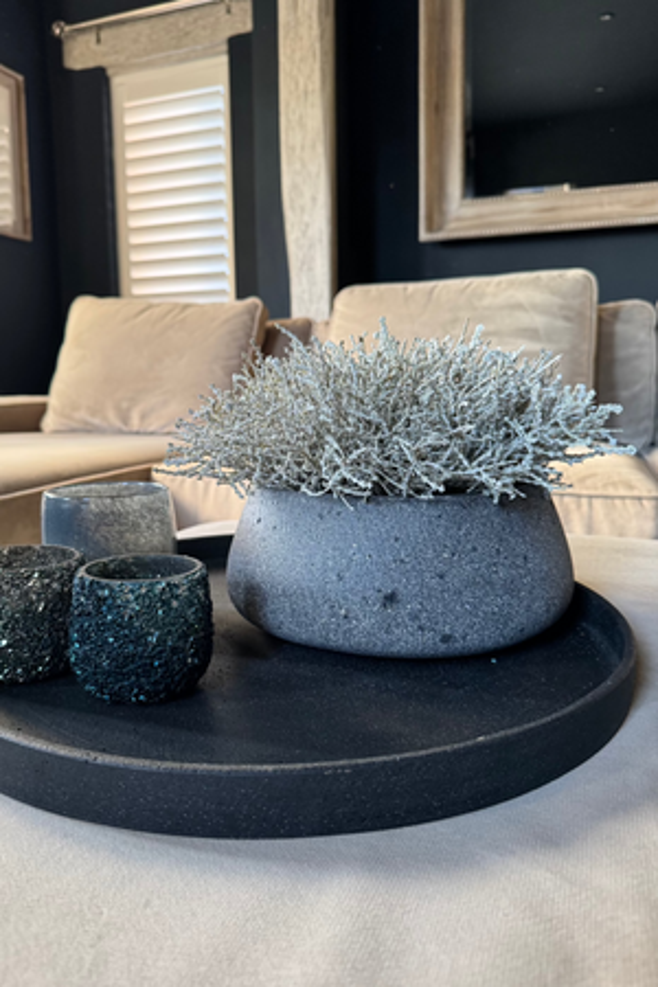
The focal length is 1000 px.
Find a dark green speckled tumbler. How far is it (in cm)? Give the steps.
Location: (141, 626)
Endpoints: (101, 698), (180, 556)
Apparent size = sqrt((180 - 101)^2 + (698 - 556)^2) = 162 px
Real size: about 10.7 cm
Distance from the camera = focal length * real size / apparent size = 1000 * 10.7 / 162 = 66.0 cm
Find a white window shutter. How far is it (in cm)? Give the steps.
Location: (174, 183)
Endpoints: (172, 66), (176, 299)
Apparent size = sqrt((176 - 172)^2 + (299 - 66)^2) = 233 px
Real size: about 97.1 cm
Distance from the camera = focal length * real size / apparent size = 1000 * 97.1 / 233 = 416.7 cm
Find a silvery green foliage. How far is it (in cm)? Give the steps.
Location: (395, 422)
Endpoints: (180, 426), (619, 409)
Apparent size = sqrt((619 - 180)^2 + (426 - 409)^2) = 439 px
Real size: about 32.7 cm
Distance from the camera = focal length * real size / apparent size = 1000 * 32.7 / 439 = 74.5 cm
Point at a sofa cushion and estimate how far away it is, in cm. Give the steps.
Location: (488, 305)
Endpoints: (334, 303), (595, 321)
Apparent size = sqrt((595 - 334)^2 + (321 - 303)^2) = 262 px
Real size: about 60.9 cm
Distance from the camera = focal length * real size / apparent size = 1000 * 60.9 / 262 = 232.4 cm
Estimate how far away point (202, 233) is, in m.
4.159
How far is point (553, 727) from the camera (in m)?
0.612
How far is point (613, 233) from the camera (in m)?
2.989
